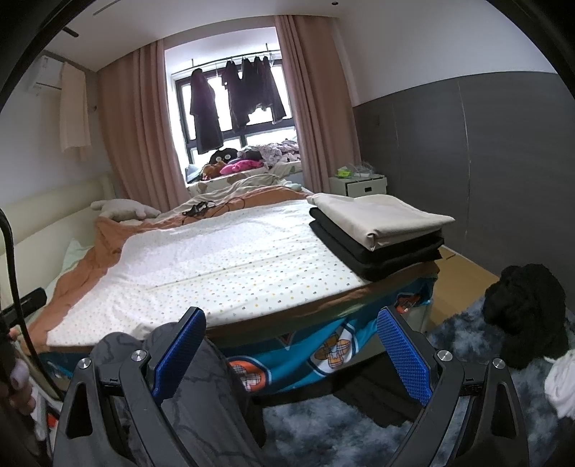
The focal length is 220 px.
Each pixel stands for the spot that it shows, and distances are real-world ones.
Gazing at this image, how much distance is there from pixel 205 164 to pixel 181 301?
7.719ft

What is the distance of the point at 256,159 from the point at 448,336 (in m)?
2.227

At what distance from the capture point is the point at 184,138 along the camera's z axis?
2.577m

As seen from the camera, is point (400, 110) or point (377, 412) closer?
point (377, 412)

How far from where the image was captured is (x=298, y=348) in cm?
56.4

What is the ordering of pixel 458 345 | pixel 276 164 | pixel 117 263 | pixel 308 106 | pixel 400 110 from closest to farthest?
pixel 458 345
pixel 117 263
pixel 400 110
pixel 308 106
pixel 276 164

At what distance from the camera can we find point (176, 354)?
0.260 ft

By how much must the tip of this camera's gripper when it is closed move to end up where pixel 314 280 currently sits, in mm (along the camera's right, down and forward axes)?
(56, 50, 425)

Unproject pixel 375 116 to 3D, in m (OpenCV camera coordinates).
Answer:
(0.786, -1.210, 1.705)

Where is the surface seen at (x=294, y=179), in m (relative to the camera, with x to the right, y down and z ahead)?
(0.027, -0.689, 2.221)

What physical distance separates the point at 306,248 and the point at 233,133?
8.686ft

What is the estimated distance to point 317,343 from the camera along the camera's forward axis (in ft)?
1.827

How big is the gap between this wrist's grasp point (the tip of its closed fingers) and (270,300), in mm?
401

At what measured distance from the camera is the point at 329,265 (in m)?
0.604

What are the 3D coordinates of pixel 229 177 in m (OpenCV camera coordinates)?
(-0.620, -0.681, 2.083)

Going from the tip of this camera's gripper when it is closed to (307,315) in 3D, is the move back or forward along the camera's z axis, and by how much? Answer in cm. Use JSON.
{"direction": "forward", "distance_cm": 39.8}

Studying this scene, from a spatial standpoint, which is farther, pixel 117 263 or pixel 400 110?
pixel 400 110

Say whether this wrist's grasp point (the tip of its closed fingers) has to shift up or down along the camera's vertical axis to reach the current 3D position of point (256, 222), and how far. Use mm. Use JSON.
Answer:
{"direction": "up", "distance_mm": 154}

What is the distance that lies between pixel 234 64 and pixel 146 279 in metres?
2.532

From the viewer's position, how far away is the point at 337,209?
61.7cm

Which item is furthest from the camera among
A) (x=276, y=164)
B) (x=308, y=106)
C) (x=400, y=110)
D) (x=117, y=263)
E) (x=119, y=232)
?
(x=276, y=164)

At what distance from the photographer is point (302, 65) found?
1.630m

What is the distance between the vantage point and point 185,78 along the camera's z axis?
2203 millimetres

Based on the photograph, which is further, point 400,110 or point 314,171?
point 314,171

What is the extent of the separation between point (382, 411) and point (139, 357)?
72.5 centimetres

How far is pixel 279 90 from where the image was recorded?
2.058 m

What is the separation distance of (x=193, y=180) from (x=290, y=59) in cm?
172.4
